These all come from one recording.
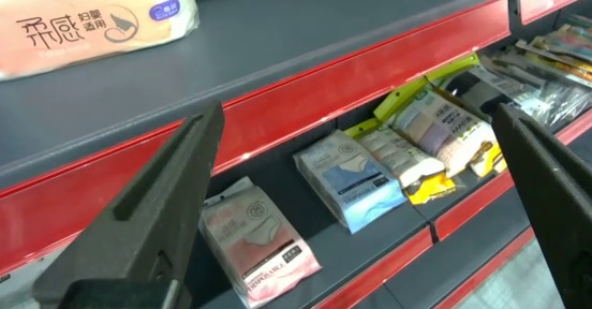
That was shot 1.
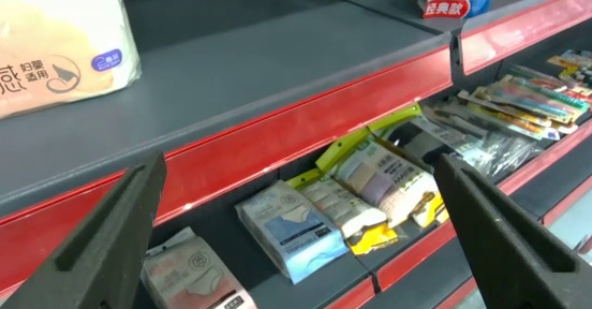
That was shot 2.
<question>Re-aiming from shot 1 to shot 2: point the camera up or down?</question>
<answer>up</answer>
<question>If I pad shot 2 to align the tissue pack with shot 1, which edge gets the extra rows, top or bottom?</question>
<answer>bottom</answer>
